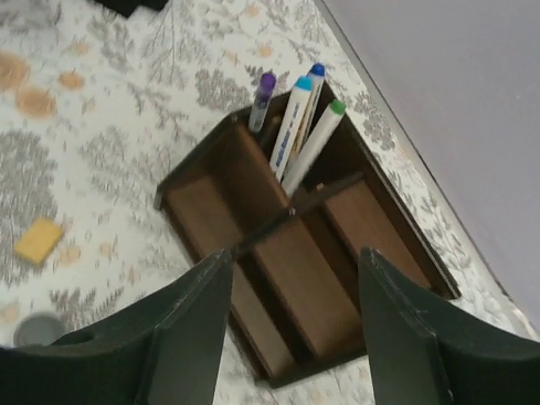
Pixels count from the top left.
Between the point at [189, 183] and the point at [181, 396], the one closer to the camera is the point at [181, 396].
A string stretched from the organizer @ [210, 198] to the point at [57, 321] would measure 0.149 meters.
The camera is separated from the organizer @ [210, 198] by 0.367 meters.
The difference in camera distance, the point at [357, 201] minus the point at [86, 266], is -0.049 meters.
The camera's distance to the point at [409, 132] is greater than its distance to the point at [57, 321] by 0.213 meters.
